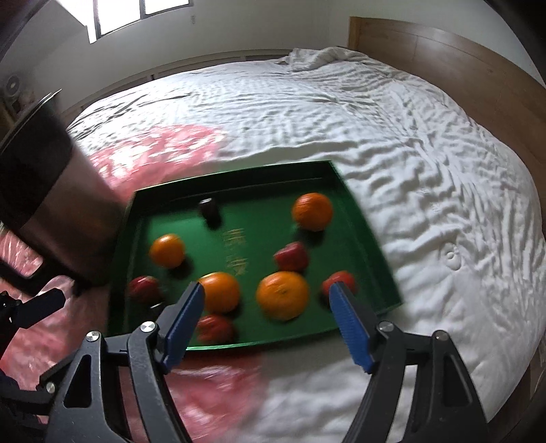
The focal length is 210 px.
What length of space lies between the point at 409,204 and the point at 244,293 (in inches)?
10.33

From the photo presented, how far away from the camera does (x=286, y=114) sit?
44.2 cm

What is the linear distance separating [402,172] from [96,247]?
464 millimetres

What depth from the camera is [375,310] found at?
187mm

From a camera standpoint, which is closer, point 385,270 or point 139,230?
point 385,270

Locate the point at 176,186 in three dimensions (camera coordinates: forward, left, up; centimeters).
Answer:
(27.6, 13.0, 5.9)

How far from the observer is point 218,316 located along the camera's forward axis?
0.171 meters

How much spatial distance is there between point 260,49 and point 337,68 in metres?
1.089

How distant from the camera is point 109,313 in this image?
16.0cm

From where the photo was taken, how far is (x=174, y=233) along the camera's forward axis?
0.830 ft

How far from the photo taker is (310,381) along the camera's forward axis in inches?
5.65

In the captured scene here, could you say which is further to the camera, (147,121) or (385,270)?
(147,121)

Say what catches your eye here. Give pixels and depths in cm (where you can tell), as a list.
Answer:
- dark plum (209,207): 25.3 cm
- dark sleeve (44,191)
- green tray (372,245): 21.3 cm

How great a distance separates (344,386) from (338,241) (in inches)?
6.44

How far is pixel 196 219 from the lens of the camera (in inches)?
10.48

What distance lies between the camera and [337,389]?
13.4 centimetres

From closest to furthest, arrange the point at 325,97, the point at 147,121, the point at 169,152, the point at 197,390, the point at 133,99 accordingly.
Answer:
the point at 197,390, the point at 169,152, the point at 147,121, the point at 325,97, the point at 133,99

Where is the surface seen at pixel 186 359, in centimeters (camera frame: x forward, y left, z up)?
(15.4, 7.4, -12.0)
